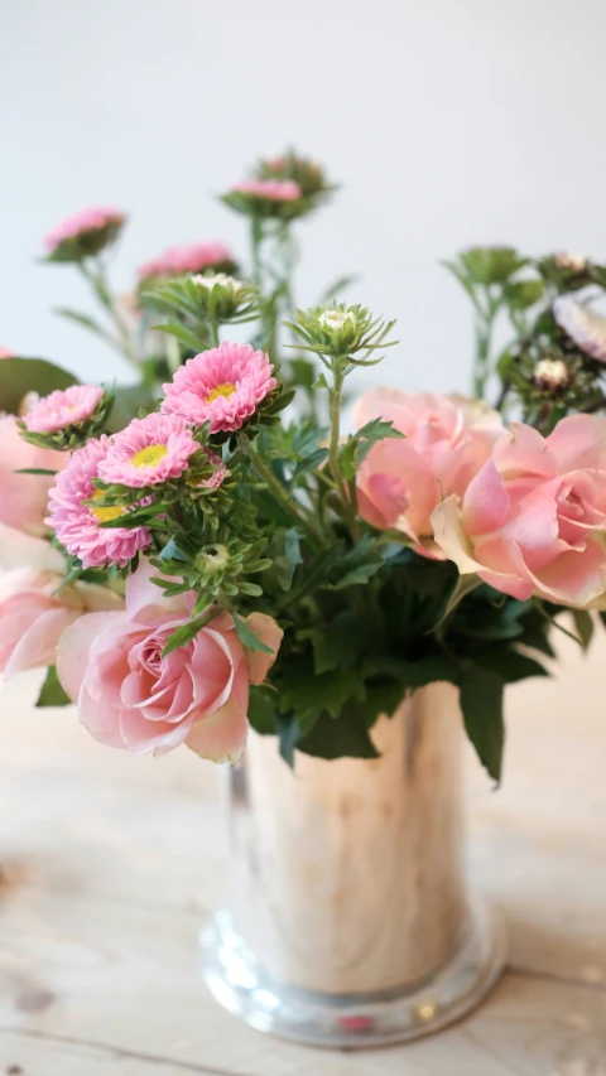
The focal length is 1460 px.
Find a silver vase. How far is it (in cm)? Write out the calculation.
Pixel: (354, 888)
Edges: (318, 1045), (417, 691)
Size in pixels = √((417 − 318)² + (1045 − 691)²) = 368 px
Actual size ≈ 13.0 cm
Distance = focal length × actual size ÷ size in pixels = 1460 × 13.0 ÷ 368 = 51.6 cm
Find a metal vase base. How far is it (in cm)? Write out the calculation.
Pixel: (355, 1009)
Edges: (213, 994), (494, 984)
Size in pixels = √((494 − 213)² + (994 − 984)²) = 281 px
Actual size ≈ 10.1 cm
Distance = focal length × actual size ÷ size in pixels = 1460 × 10.1 ÷ 281 = 52.5 cm
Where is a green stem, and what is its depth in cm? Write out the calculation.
Pixel: (335, 449)
Edges: (333, 360), (354, 540)
Size in pixels = √((354 − 333)² + (540 − 360)²) = 181 px
Actual size ≈ 5.2 cm
Distance = focal length × actual size ÷ size in pixels = 1460 × 5.2 ÷ 181 = 41.9 cm
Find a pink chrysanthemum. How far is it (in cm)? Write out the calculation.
Pixel: (90, 519)
Edges: (70, 459), (109, 563)
Size in pixels = √((109 − 70)² + (563 − 459)²) = 111 px
Actual size ≈ 2.8 cm
Distance = focal length × actual size ÷ size in pixels = 1460 × 2.8 ÷ 111 = 36.8 cm
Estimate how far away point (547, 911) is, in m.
0.580
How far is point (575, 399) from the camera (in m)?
0.457
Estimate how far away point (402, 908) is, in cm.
51.3
